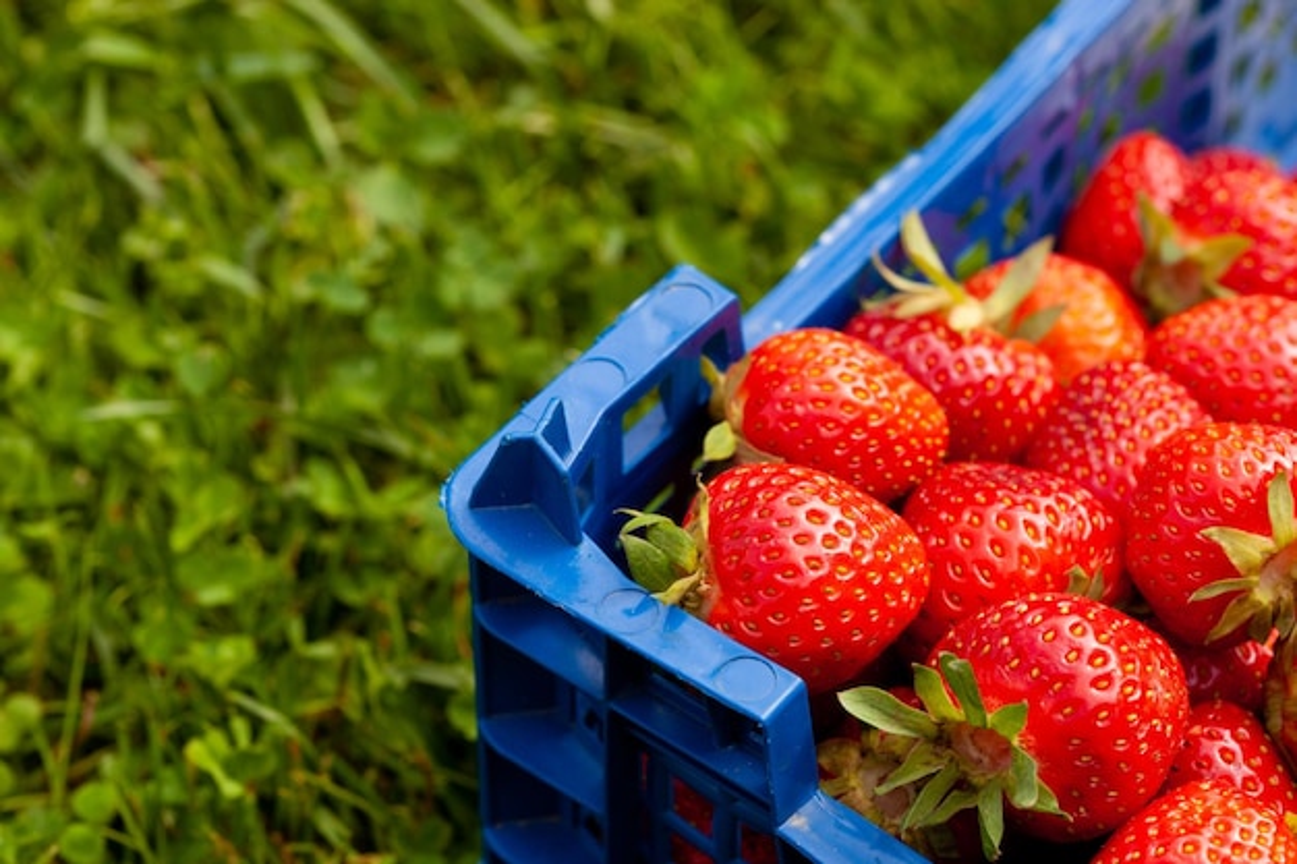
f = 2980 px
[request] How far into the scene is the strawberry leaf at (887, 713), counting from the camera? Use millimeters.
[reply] 426 millimetres
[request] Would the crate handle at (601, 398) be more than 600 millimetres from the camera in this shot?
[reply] no
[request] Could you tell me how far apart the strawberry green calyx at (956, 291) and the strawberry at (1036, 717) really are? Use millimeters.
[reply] 100 millimetres
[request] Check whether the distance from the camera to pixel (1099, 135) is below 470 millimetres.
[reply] no
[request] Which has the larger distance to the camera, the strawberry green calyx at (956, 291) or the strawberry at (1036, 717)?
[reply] the strawberry green calyx
